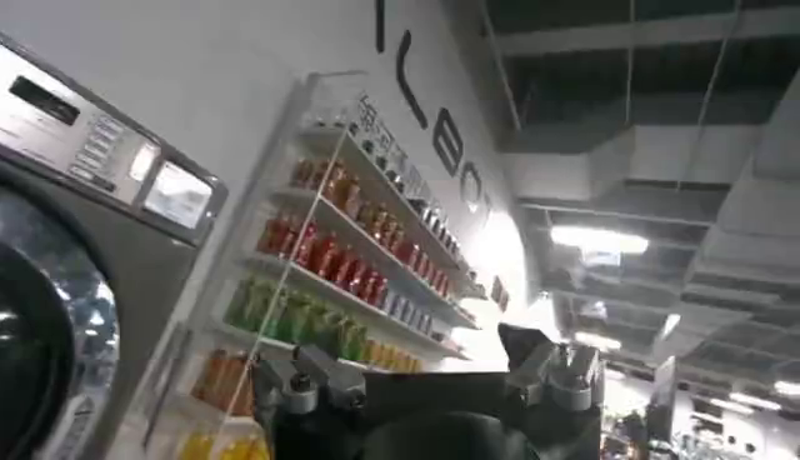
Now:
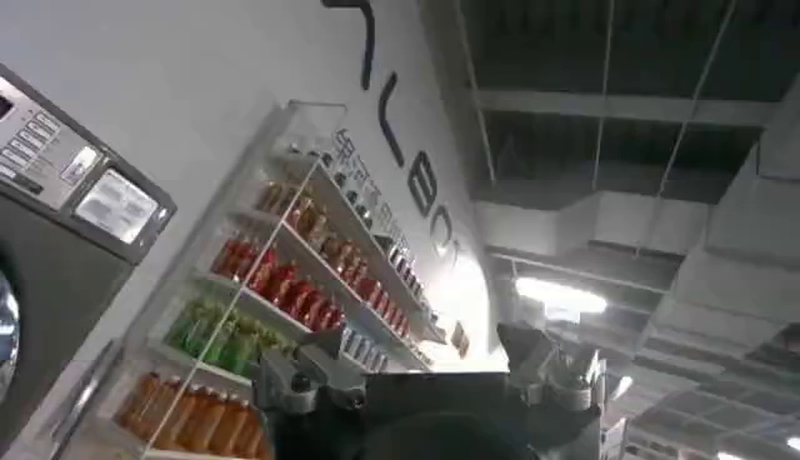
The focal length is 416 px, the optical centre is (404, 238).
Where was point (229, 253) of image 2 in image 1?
[271, 231]
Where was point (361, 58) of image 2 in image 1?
[373, 19]
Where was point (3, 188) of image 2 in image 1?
[84, 190]
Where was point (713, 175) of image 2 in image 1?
[759, 94]
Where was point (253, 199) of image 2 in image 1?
[287, 176]
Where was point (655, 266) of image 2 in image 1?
[699, 199]
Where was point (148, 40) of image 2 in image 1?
[167, 32]
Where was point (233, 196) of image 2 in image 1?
[268, 176]
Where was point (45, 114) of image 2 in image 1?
[107, 117]
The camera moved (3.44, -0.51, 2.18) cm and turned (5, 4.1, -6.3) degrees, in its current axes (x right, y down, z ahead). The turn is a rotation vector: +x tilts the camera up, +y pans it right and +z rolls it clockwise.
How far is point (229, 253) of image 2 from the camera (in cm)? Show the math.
Same point in image 1: (271, 231)
Lens distortion: small
Without the rotation = (271, 231) rotated by (-5, -4.1, 6.3) degrees = (237, 251)
Disparity in x = 237 - 229 = 8 px, too small to triangulate
Depth by eye ~ 194.2 cm
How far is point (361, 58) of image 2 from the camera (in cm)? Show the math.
Same point in image 1: (373, 19)
Lens distortion: small
Without the rotation = (373, 19) rotated by (-5, -4.1, 6.3) degrees = (366, 59)
Disparity in x = 366 - 361 = 5 px, too small to triangulate
Depth by eye ~ 263.1 cm
